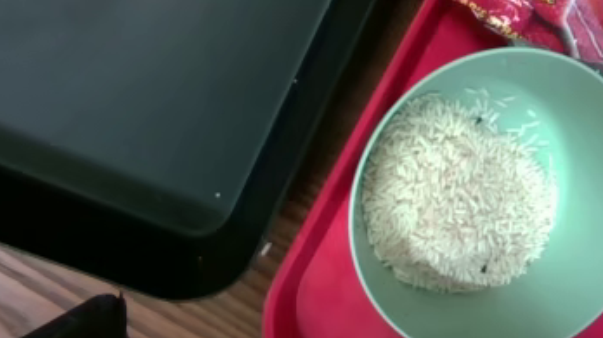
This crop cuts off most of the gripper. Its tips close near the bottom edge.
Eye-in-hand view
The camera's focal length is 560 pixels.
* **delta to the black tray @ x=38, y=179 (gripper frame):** 13.1 centimeters to the left, 3.9 centimeters down and 11.1 centimeters forward
